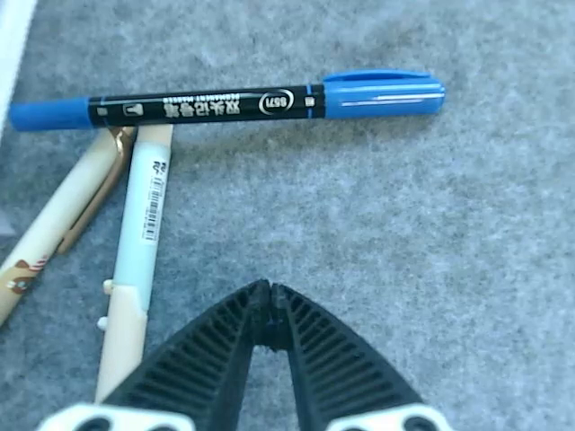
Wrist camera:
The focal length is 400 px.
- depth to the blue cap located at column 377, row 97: 5 inches
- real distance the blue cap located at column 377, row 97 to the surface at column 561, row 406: 4 inches
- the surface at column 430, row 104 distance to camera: 5 inches
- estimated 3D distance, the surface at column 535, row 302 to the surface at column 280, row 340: 3 inches
